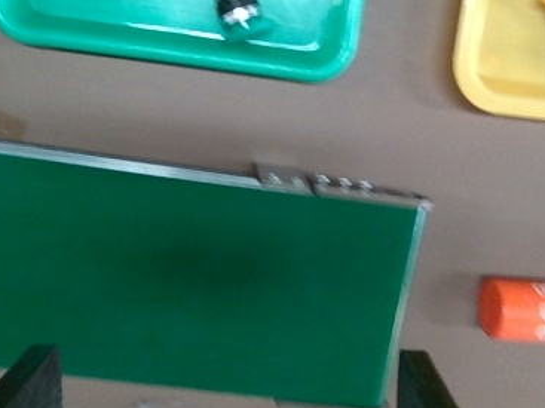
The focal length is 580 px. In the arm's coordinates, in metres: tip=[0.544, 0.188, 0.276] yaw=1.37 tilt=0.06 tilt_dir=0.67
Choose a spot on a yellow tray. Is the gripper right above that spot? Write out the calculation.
Yellow tray: at (492, 20)
Spot straight below the gripper: (238, 199)
Error right in the image ≈ 0.190 m
Error up in the image ≈ 0.117 m
Image right, in the arm's axes = (cos(yaw), sin(yaw)) = (cos(1.37), sin(1.37)) = (0.199, 0.980)
Image up, in the arm's axes = (-sin(yaw), cos(yaw)) = (-0.980, 0.199)
Move = error right * image right + error up * image up = 0.190 * (0.199, 0.980) + 0.117 * (-0.980, 0.199) = (-0.077, 0.209) m
Goal = tip + move = (0.544, 0.188) + (-0.077, 0.209) = (0.467, 0.397) m
Length of the move = sqrt((-0.077)^2 + 0.209^2) = 0.223 m
Lined up (within 0.02 m)? 0.223 >= 0.02, so no
